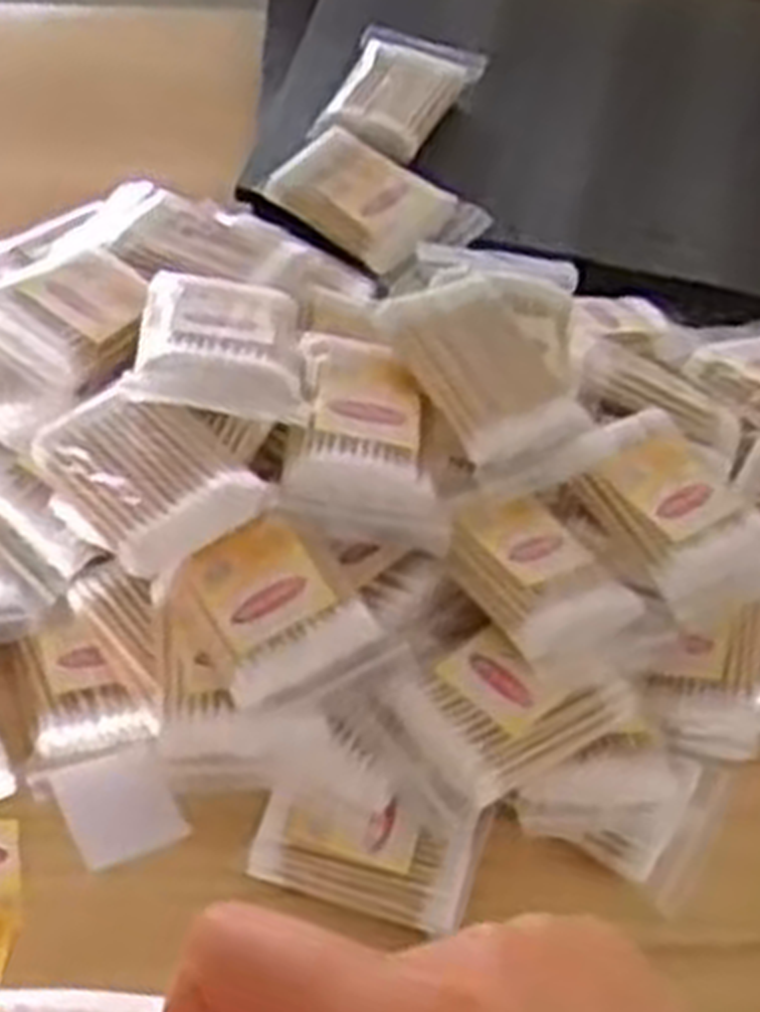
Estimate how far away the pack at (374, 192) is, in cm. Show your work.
Endpoints: (304, 146), (438, 238)
Real size ~ 7.9 cm
Size in pixels = sqrt((438 - 304)**2 + (238 - 146)**2) = 163 px
Focal length ~ 1560 px
Distance from the camera = focal length * real size / size in pixels = 1560 * 7.9 / 163 = 75.6 cm
